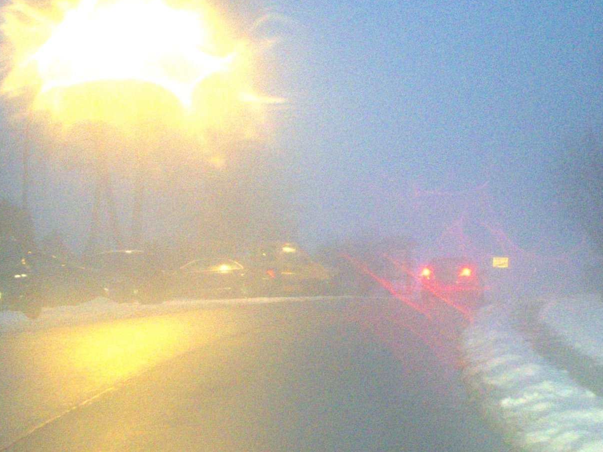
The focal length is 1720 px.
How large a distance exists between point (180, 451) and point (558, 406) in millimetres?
3244

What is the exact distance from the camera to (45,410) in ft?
47.2

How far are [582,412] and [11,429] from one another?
4.34 m

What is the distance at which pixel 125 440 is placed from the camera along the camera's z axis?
40.5 feet

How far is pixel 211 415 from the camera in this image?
14028 millimetres

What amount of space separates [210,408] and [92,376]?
11.5 ft

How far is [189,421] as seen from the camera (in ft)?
43.8

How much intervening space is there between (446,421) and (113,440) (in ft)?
9.57

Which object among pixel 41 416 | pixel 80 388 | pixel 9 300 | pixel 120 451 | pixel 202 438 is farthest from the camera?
pixel 9 300

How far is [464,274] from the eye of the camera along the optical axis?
5391 centimetres

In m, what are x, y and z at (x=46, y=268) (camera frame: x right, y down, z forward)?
(-4.78, 0.78, 32.04)

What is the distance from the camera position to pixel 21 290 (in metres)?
31.6

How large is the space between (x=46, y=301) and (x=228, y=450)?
20492 mm

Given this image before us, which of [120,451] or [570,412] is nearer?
[120,451]

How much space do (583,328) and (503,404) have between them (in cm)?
1129

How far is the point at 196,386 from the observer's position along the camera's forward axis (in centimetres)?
1632

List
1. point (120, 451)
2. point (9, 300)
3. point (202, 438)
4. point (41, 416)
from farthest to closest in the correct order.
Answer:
point (9, 300) → point (41, 416) → point (202, 438) → point (120, 451)

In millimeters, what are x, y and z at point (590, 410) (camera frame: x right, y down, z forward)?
(2177, 1380, 12942)

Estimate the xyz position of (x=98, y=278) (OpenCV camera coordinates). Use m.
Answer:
(-4.58, 1.18, 38.66)

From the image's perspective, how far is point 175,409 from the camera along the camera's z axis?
14.5 metres

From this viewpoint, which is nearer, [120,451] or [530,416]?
[120,451]

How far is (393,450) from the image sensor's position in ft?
39.1

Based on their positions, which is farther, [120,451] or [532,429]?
[532,429]
